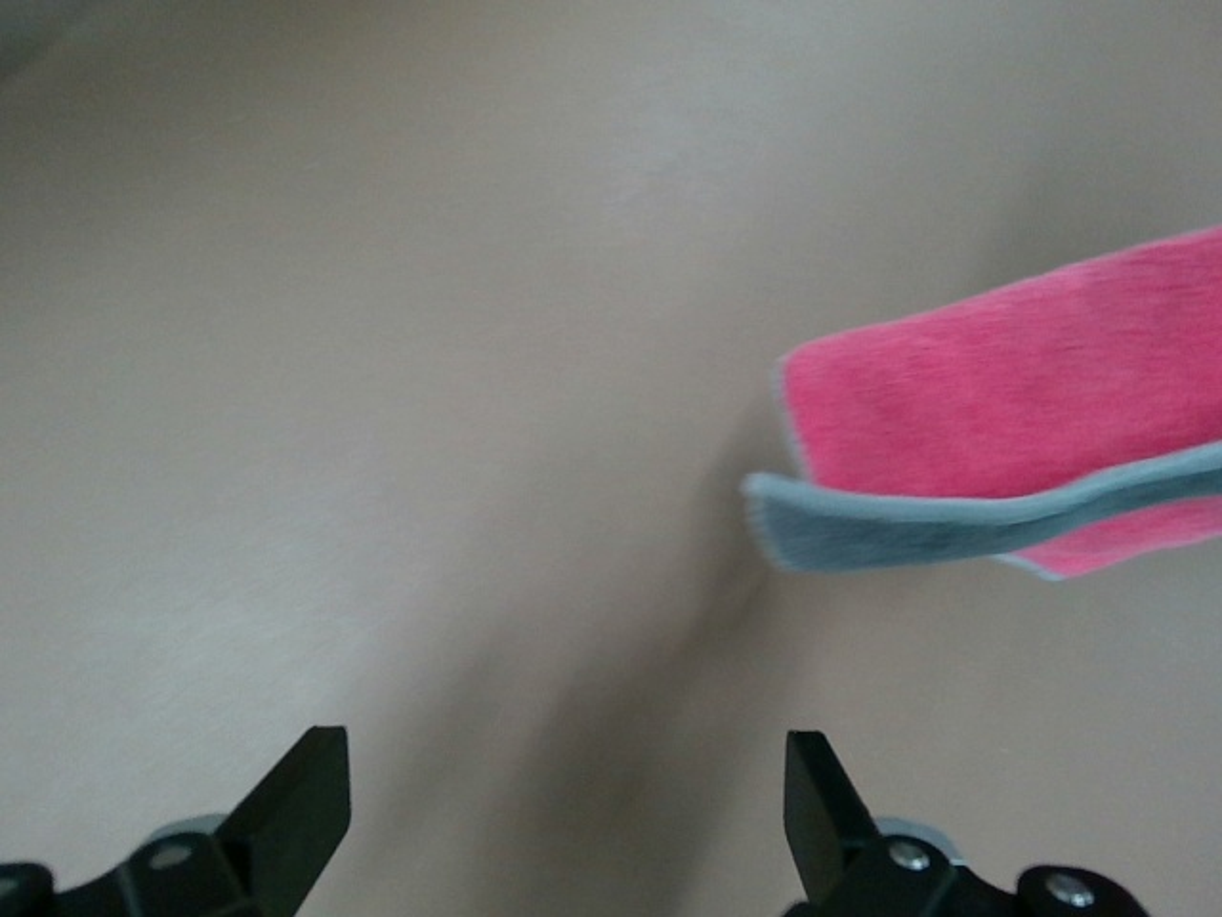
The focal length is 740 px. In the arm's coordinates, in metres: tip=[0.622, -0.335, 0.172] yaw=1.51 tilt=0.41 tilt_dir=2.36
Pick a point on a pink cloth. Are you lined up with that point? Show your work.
Pink cloth: at (1066, 373)
Going straight down, the gripper lands at: (486, 690)
Error right in the image ≈ 0.105 m
Error up in the image ≈ 0.080 m
Image right, in the arm's axes = (cos(yaw), sin(yaw)) = (cos(1.51), sin(1.51)) = (0.061, 0.998)
Image up, in the arm's axes = (-sin(yaw), cos(yaw)) = (-0.998, 0.061)
Move = error right · image right + error up · image up = 0.105 · (0.061, 0.998) + 0.080 · (-0.998, 0.061) = (-0.073, 0.110) m
Goal = tip + move = (0.622, -0.335) + (-0.073, 0.110) = (0.549, -0.225) m
Length of the move = √((-0.073)² + 0.110²) = 0.132 m
Lined up (within 0.02 m)? 0.132 ≥ 0.02, so no
